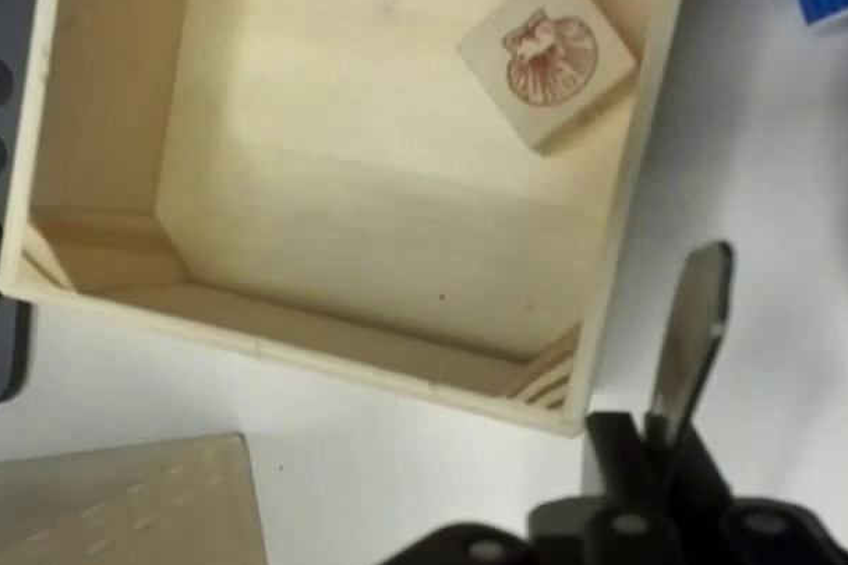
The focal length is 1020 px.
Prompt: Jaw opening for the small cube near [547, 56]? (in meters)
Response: 0.029m.

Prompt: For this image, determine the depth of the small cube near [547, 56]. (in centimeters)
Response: 22.5cm.

